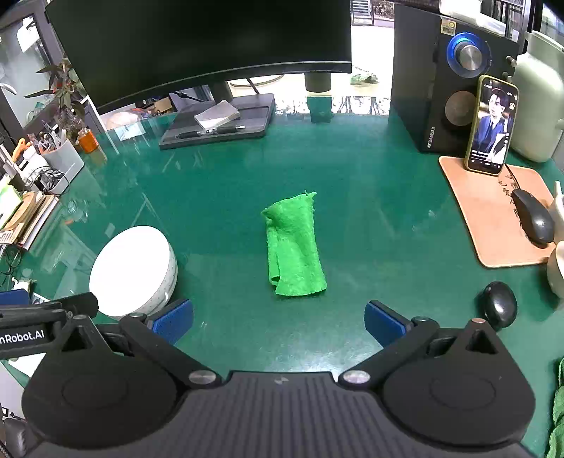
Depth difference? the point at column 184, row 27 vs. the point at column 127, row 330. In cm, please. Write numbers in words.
Twenty-two centimetres.
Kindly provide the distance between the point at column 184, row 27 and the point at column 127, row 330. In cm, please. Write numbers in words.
Forty-four centimetres.
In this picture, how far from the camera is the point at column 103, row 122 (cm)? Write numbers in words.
One hundred twenty-one centimetres.
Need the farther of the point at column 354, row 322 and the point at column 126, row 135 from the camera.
The point at column 126, row 135.
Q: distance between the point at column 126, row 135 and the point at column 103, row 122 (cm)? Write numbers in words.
One hundred two centimetres.
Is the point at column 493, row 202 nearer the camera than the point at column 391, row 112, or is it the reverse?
The point at column 493, row 202.
